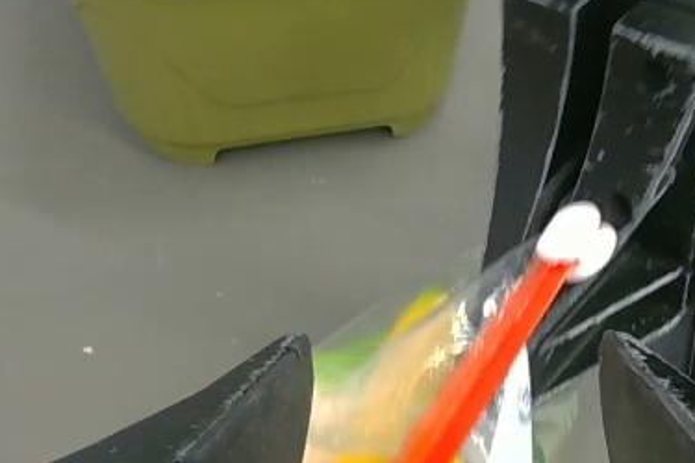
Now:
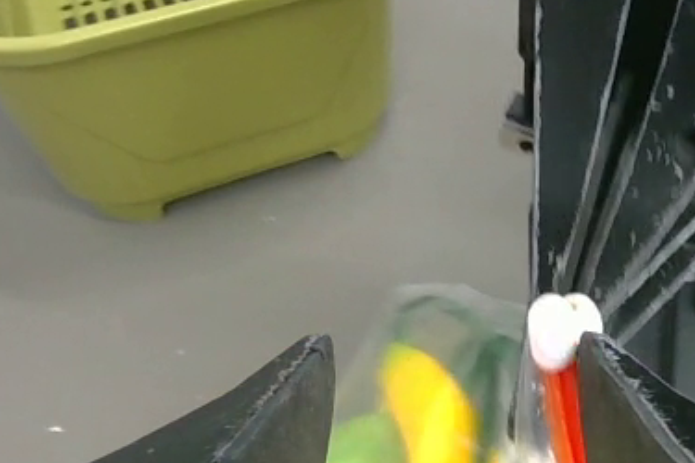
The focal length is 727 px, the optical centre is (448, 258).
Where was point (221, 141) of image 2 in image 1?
[289, 96]
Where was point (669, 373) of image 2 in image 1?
[693, 383]
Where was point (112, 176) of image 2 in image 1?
[177, 113]
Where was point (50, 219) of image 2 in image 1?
[103, 149]
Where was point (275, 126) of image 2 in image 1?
[342, 90]
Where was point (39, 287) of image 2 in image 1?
[85, 213]
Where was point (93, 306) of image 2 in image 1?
[137, 238]
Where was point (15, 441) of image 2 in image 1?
[46, 356]
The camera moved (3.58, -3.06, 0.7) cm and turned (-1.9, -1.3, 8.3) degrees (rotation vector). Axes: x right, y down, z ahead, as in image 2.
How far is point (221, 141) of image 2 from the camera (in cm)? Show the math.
In image 1: (289, 96)
Lens distortion: small
With the camera's turn undone = (289, 96) rotated by (1.9, 1.3, -8.3) degrees = (282, 95)
Parallax in x = 282 - 221 = 61 px
Pixels from centre = 282 - 448 = -166 px
Depth = (focal length * move right - pixels from centre * move ahead) / parallax = (727 * 3.58 - (-166) * 0.7) / 61 = (2602.66 - (-116.2)) / 61 = 2718.86 / 61 = 44.6 cm
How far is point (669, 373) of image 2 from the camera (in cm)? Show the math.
In image 1: (693, 383)
Lens distortion: small
With the camera's turn undone = (693, 383) rotated by (1.9, 1.3, -8.3) degrees = (724, 321)
Parallax in x = 724 - 669 = 55 px
Pixels from centre = 724 - 448 = 276 px
Depth = (focal length * move right - pixels from centre * move ahead) / parallax = (727 * 3.58 - 276 * 0.7) / 55 = (2602.66 - 193.2) / 55 = 2409.46 / 55 = 43.8 cm
